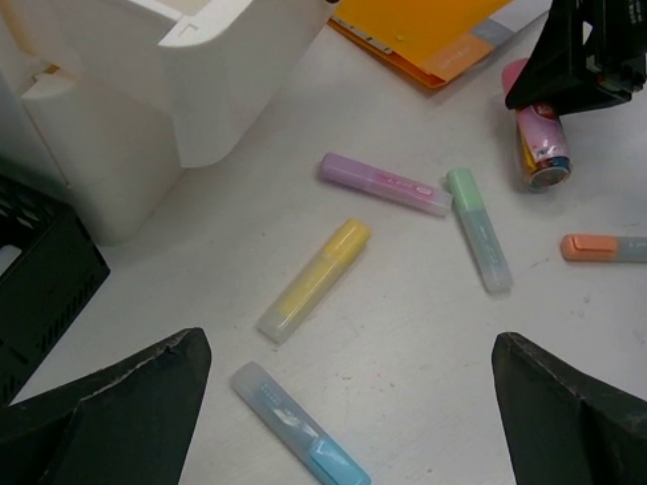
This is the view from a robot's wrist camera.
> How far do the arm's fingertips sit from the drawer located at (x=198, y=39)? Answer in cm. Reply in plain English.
I estimate 14.0 cm.
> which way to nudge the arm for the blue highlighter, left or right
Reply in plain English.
Should be left.
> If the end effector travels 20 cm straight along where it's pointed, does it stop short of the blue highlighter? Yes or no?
no
